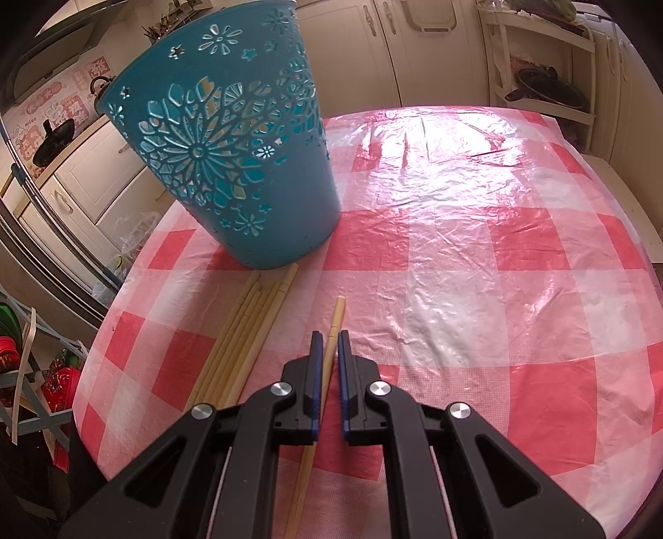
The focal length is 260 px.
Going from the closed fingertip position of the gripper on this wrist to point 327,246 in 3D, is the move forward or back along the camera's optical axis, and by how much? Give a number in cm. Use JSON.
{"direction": "forward", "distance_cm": 4.7}

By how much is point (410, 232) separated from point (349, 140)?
0.554 ft

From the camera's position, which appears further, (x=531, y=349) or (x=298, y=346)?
(x=298, y=346)

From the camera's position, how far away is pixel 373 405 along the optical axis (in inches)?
2.91

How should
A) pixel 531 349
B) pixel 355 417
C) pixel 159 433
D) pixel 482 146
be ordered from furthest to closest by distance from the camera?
pixel 482 146, pixel 159 433, pixel 531 349, pixel 355 417

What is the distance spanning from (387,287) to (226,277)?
0.123 meters

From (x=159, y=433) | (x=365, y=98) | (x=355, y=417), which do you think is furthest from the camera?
(x=365, y=98)

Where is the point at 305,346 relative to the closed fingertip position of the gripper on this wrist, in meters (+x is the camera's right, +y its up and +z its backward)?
(-0.016, -0.002, -0.007)

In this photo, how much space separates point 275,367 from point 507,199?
0.649ft

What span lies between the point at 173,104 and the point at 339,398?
0.156 meters

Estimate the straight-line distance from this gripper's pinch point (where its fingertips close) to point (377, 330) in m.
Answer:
0.024

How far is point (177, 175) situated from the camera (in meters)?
0.108

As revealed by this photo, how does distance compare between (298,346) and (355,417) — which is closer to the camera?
(355,417)

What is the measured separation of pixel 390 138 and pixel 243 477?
0.966 feet

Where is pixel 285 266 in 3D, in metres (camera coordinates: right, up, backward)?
(-0.033, 0.008, -0.177)

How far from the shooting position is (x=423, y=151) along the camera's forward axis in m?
0.214

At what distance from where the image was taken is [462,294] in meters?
0.126

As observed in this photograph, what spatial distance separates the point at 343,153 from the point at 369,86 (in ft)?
2.765

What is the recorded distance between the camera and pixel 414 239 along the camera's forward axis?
0.517ft

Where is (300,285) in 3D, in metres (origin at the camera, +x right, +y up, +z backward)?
(-0.021, -0.005, -0.163)

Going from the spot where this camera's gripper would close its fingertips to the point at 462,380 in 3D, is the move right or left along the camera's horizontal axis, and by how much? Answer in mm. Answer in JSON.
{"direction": "right", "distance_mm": 59}

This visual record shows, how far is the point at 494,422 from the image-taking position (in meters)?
0.082

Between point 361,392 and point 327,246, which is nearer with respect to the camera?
point 361,392

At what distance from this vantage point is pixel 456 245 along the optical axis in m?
0.146

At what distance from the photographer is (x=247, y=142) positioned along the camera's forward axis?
10.4 centimetres

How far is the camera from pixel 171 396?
0.135 m

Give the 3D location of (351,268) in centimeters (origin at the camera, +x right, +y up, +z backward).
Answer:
(1.2, 0.6, -15.9)
